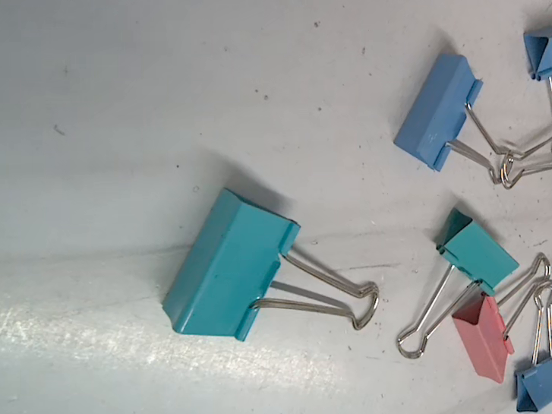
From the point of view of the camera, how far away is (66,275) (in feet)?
0.72

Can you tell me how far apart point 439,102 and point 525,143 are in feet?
0.28

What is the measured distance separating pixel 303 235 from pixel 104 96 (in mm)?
93

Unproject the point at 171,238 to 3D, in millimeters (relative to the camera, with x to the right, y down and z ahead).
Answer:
(-37, 11, 229)

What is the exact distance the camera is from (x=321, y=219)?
0.25 meters

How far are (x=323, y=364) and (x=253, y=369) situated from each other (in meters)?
0.04

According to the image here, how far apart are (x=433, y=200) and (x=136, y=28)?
15.4 centimetres

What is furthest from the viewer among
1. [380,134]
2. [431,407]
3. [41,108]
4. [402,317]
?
[431,407]

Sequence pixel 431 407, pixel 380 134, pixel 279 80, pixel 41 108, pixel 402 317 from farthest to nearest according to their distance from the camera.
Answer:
pixel 431 407 > pixel 402 317 > pixel 380 134 > pixel 279 80 > pixel 41 108

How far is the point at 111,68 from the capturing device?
0.21m

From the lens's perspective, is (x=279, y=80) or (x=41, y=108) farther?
(x=279, y=80)

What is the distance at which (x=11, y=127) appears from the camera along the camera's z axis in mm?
204

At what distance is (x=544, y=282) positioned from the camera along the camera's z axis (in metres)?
0.32

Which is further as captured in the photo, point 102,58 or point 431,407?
point 431,407

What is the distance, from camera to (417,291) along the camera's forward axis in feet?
0.92

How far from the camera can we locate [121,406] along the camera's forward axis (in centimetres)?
23.9

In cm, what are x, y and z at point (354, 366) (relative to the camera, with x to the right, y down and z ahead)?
(4.2, 8.0, 27.6)

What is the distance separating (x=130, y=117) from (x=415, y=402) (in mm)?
211

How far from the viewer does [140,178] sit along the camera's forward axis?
0.722ft

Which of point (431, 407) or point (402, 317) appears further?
point (431, 407)

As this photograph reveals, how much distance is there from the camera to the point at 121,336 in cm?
23.2

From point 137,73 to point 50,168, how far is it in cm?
4.1

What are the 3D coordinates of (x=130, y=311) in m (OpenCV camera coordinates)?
(-0.051, 0.038, 0.231)
